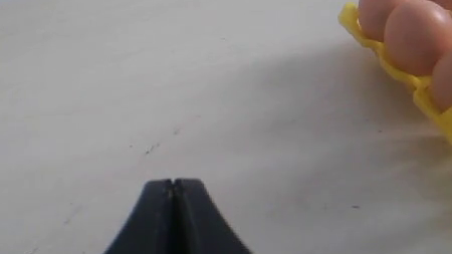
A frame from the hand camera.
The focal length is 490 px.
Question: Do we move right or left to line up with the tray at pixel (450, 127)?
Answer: Right

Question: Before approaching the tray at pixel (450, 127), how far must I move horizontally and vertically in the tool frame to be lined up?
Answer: Right by 153 mm; down by 46 mm

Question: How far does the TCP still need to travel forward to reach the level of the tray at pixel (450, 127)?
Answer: Approx. 147 mm

